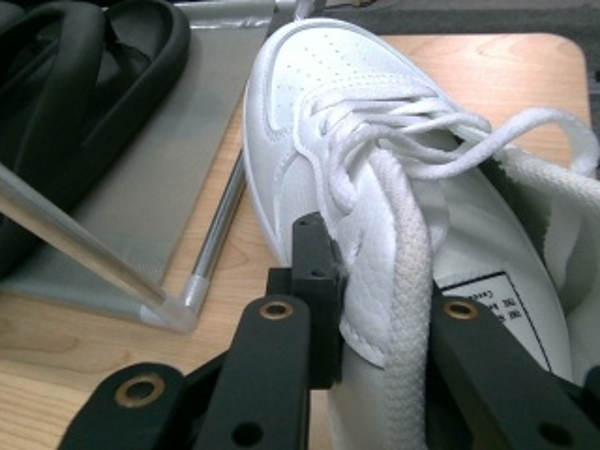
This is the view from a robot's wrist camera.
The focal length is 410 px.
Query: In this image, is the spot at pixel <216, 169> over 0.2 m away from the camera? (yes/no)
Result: yes
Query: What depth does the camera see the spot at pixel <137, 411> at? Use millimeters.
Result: That's 55 mm.
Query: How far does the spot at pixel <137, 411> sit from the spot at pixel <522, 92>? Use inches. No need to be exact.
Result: That's roughly 10 in.
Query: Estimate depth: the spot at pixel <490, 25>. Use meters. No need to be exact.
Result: About 1.25 m.
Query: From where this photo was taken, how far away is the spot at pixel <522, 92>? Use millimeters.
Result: 237 mm from the camera.
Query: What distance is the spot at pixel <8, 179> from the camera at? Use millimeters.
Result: Somewhere near 107 mm.
